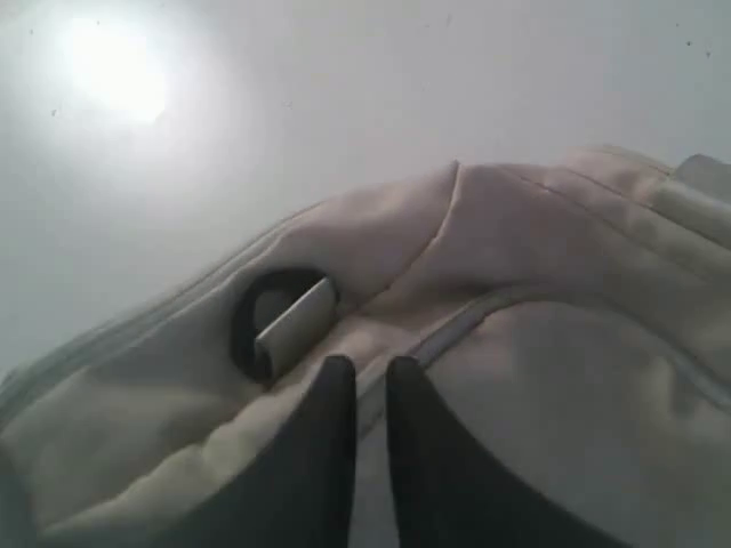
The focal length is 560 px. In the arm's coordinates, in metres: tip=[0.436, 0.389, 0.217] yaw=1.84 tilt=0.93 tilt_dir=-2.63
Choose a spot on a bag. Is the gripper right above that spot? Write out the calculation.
Bag: pixel (556, 297)
Where the gripper would land: (478, 516)
Error right in the picture ≈ 0.048 m
Error up in the picture ≈ 0.062 m
Picture right, in the arm's axes = (cos(yaw), sin(yaw)) = (cos(1.84), sin(1.84)) = (-0.266, 0.964)
Picture up, in the arm's axes = (-sin(yaw), cos(yaw)) = (-0.964, -0.266)
Move = error right × picture right + error up × picture up = 0.048 × (-0.266, 0.964) + 0.062 × (-0.964, -0.266) = (-0.073, 0.030) m
Target = tip + move = (0.436, 0.389) + (-0.073, 0.030) = (0.363, 0.419) m
Length of the move = √((-0.073)² + 0.030²) = 0.079 m
Lined up (within 0.02 m)? 0.079 ≥ 0.02, so no
